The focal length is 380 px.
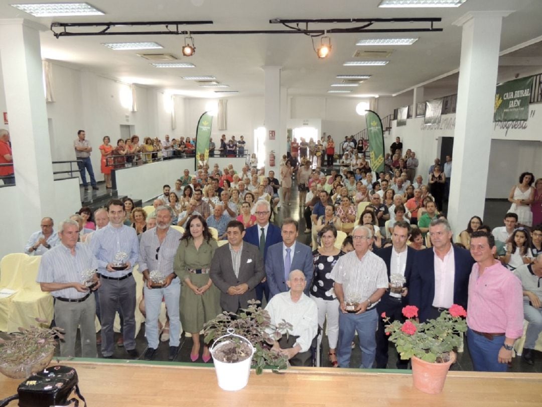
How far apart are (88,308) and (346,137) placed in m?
19.1

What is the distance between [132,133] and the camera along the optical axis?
17125 millimetres

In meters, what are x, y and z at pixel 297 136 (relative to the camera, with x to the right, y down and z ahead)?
(1.73, -4.28, 24.30)

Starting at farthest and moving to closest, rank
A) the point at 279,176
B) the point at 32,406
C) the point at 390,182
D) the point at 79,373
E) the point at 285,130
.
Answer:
1. the point at 285,130
2. the point at 279,176
3. the point at 390,182
4. the point at 79,373
5. the point at 32,406

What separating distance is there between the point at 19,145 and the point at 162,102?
45.4ft

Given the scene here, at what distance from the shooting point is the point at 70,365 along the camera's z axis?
208 centimetres

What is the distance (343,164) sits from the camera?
19.0m

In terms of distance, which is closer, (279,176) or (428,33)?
(428,33)

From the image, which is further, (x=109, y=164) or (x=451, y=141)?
(x=451, y=141)

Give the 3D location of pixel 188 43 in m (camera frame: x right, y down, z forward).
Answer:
(-1.85, -3.59, 8.49)

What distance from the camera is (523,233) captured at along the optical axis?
484cm

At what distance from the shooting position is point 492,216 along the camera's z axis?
1066 centimetres

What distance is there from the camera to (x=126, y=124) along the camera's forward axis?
16.5 m

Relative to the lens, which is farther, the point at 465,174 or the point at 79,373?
the point at 465,174

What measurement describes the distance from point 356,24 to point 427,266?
5411 mm

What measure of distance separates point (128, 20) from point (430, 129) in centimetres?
1178

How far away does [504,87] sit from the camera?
9.30 metres

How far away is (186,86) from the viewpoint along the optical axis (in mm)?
17359

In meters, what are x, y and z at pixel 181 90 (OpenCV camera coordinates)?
(-4.52, -5.75, 19.16)

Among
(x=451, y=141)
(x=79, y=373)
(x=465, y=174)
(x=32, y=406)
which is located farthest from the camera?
(x=451, y=141)

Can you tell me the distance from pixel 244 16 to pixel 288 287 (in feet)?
16.4

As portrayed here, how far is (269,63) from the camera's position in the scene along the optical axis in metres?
11.1

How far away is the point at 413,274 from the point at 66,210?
732 centimetres
